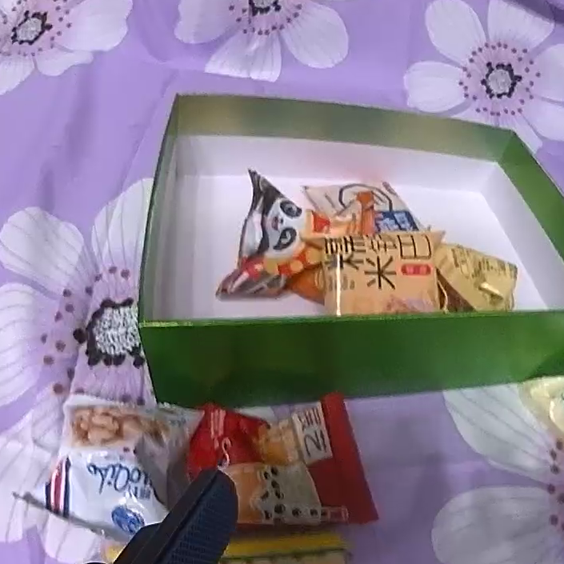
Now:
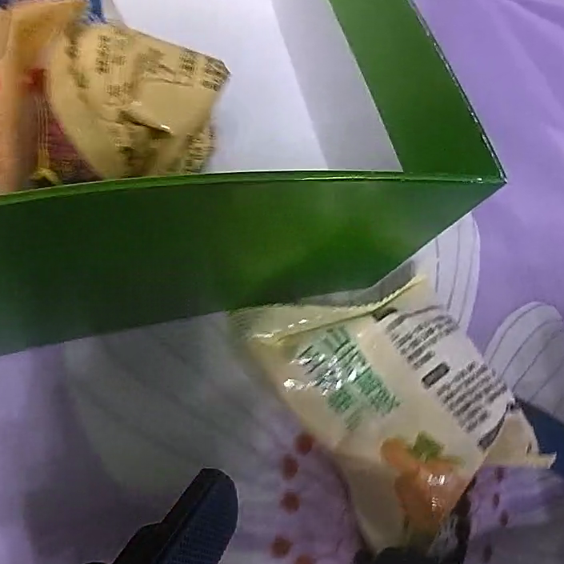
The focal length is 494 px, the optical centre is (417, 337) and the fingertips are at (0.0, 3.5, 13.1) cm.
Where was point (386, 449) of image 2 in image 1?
out of view
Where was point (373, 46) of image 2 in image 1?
out of view
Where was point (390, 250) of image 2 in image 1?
out of view
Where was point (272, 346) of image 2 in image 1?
[543, 394]
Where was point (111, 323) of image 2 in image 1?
[463, 383]
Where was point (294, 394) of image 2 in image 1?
[555, 416]
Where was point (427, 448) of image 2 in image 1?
out of view
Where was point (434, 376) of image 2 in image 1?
out of view
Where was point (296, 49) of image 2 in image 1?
[517, 243]
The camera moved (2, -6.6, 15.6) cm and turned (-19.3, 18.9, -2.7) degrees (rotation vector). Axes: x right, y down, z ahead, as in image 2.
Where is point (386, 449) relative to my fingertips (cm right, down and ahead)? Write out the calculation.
In image 1: out of view, so can't triangulate
Depth by eye ≈ 13.1 cm
Right of the camera = (x − centre x) × depth ÷ focal length = (386 − 417) × 13.1 ÷ 494 = -0.8 cm
Down from the camera = (y − centre y) × depth ÷ focal length = (449 − 337) × 13.1 ÷ 494 = 3.0 cm
Offset = (right, down, depth) − fingertips = (-0.8, 3.0, 13.1) − (0.0, 3.5, 13.1) = (-0.8, -0.5, 0.0) cm
Between the fingers? yes
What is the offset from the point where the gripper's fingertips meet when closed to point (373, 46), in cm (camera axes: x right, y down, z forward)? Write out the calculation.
In image 1: out of view, so can't triangulate
Depth by eye ≈ 15.2 cm
Right of the camera ≈ -1.6 cm
Down from the camera ≈ -10.3 cm
Offset = (right, down, depth) − fingertips = (-1.6, -10.3, 15.2) − (0.0, 3.5, 13.1) = (-1.6, -13.8, 2.1) cm
Between the fingers? no
